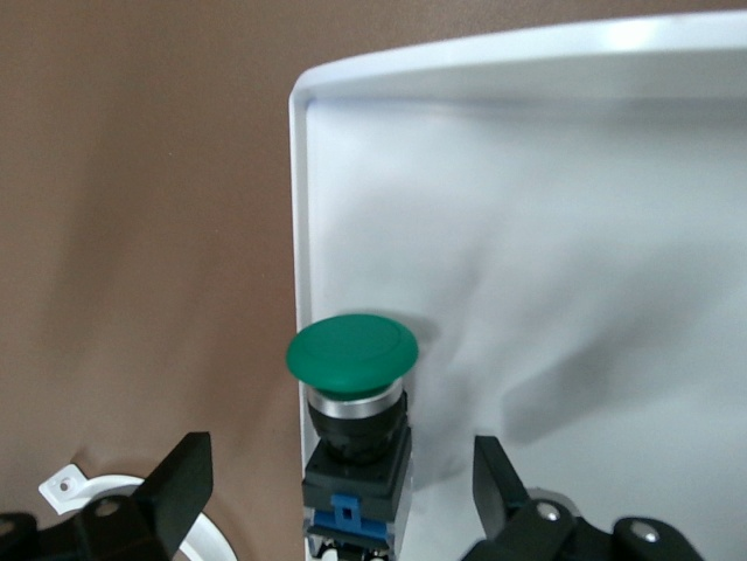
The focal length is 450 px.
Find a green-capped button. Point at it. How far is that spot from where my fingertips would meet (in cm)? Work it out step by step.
Where the fingertips would meet: at (346, 446), depth ≈ 16.4 cm
Green-capped button: at (356, 353), depth ≈ 13.7 cm
Ahead = object depth - fingertip depth = 13.7 - 16.4 = -2.7 cm
Right of the fingertips ≈ 0.5 cm
Down from the fingertips ≈ -3.8 cm
Total distance = √(ahead² + right² + down²) = √((-2.7)² + 0.5² + (-3.8)²) = 4.7 cm
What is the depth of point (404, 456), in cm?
15.6
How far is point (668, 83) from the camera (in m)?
0.108
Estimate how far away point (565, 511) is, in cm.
10.4
